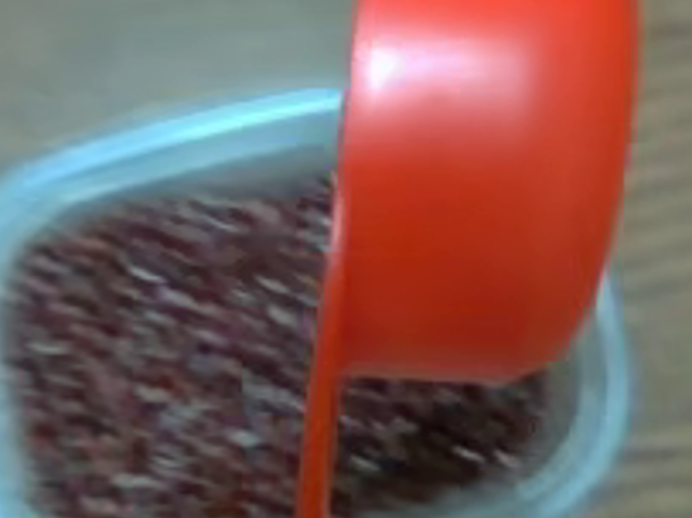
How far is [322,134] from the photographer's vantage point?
0.277 m

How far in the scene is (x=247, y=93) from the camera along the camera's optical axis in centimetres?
34.0

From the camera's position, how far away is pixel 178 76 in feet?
1.117

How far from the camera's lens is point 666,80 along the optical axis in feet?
1.139

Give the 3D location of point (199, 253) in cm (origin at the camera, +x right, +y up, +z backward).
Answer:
(-3.9, 0.1, -29.2)

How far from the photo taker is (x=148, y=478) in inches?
10.84

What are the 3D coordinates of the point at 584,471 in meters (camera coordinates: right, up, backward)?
(0.055, -0.050, -0.257)

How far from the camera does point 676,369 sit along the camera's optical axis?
33.5 centimetres

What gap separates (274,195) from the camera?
0.299m

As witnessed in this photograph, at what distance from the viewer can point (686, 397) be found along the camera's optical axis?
0.334m

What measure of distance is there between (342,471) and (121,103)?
0.134 meters

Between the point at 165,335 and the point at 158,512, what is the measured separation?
0.045 m
